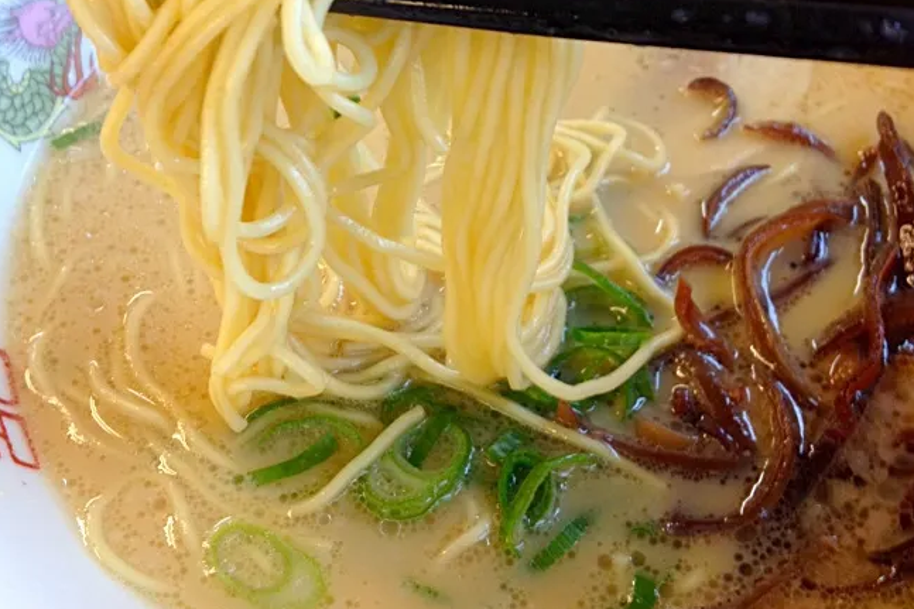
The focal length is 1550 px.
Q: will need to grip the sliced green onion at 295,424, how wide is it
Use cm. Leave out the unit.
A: 1.2
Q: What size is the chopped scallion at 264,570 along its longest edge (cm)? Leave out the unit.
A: 2.0
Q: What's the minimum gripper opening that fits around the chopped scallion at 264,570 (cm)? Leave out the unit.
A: 1.1
